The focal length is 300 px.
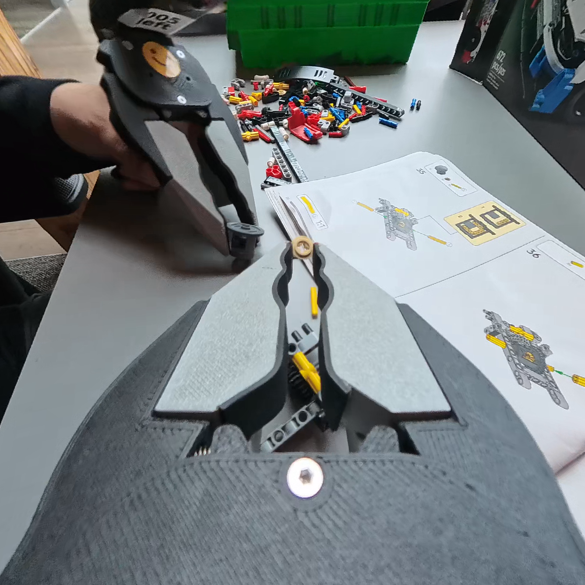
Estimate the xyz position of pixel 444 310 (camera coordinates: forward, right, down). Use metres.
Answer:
(0.204, 0.108, 0.011)

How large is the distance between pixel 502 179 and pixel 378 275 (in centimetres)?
19.6

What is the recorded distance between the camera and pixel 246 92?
1.331 ft

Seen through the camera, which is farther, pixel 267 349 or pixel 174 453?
pixel 267 349

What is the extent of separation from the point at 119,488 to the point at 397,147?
0.37m

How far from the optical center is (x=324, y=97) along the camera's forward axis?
1.217 ft

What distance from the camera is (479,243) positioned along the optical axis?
0.787ft

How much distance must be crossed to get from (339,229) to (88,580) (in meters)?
0.23

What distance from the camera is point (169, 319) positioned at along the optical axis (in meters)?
0.22

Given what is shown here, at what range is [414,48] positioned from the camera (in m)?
0.48

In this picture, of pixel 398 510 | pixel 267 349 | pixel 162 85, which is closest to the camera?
pixel 398 510

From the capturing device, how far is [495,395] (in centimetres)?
6.7

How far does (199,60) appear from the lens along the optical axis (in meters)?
0.47

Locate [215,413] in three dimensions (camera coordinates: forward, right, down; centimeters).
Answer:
(6.6, -1.6, 2.5)

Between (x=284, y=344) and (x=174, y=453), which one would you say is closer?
(x=174, y=453)

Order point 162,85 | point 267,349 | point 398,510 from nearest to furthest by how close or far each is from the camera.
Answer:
1. point 398,510
2. point 267,349
3. point 162,85

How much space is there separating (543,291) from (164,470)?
260 mm

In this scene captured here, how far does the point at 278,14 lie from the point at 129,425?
526 mm

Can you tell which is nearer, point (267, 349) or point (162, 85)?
point (267, 349)

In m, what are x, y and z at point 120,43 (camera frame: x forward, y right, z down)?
(0.186, -0.110, -0.163)

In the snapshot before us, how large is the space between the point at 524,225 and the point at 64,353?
370 mm

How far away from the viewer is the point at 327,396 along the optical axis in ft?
0.25

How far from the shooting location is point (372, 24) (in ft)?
1.32
